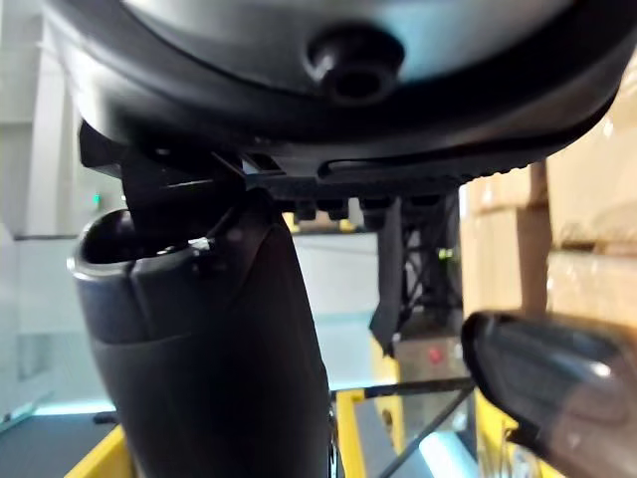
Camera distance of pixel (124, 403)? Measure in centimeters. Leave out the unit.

6.4

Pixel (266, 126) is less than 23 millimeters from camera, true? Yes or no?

No

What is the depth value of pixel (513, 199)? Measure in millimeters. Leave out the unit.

366

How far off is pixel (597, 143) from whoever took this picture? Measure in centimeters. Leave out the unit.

25.9

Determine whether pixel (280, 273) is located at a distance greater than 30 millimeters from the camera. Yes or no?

Yes

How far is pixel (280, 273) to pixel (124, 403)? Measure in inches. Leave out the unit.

1.7

